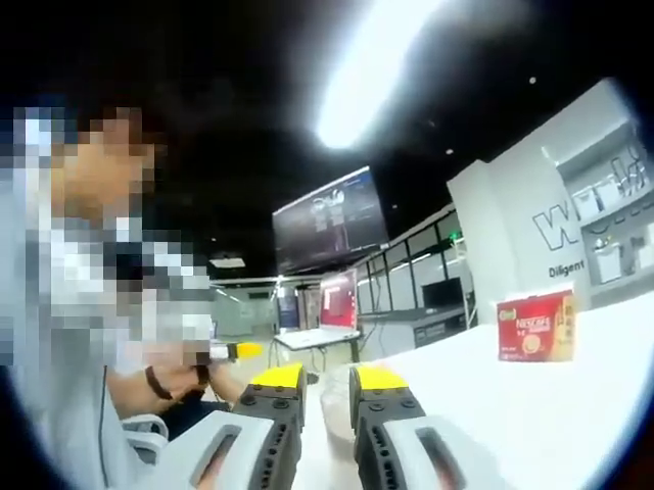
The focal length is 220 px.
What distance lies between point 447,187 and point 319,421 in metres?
3.43

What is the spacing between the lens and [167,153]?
1628 millimetres

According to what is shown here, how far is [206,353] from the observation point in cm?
31.1

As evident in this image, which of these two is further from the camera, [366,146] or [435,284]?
[435,284]

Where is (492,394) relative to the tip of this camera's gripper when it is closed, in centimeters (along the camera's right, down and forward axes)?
(31.5, 20.4, 15.1)

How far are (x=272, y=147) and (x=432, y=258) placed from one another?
346.9cm

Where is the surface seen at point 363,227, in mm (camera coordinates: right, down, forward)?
(133, -144, 813)

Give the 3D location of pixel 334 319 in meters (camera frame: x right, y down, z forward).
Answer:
(0.027, 0.236, 0.922)

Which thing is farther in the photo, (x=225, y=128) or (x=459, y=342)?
(x=225, y=128)

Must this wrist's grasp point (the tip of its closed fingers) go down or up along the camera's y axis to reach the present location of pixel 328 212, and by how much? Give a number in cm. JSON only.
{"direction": "up", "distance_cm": 27.9}

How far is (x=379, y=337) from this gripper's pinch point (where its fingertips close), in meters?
2.79

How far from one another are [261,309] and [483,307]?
4.23 meters

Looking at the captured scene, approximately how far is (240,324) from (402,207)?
3966 millimetres

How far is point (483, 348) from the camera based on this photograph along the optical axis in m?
0.59

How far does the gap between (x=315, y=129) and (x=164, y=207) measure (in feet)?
8.01

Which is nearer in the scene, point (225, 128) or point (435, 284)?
point (225, 128)

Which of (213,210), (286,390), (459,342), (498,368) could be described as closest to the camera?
(286,390)

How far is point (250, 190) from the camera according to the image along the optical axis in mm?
2598

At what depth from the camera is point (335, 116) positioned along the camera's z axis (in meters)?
1.61

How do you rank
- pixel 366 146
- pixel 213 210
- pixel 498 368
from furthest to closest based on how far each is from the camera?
pixel 213 210 → pixel 366 146 → pixel 498 368

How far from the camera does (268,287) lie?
4803 mm

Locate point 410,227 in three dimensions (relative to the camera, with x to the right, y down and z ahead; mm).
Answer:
(1687, -775, 4203)

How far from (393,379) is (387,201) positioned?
137.61 inches

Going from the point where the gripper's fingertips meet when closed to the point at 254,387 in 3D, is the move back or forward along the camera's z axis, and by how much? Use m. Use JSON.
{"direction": "back", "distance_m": 0.049}

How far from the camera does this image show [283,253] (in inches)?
42.44

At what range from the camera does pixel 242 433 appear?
0.155 ft

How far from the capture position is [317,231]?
3.124 ft
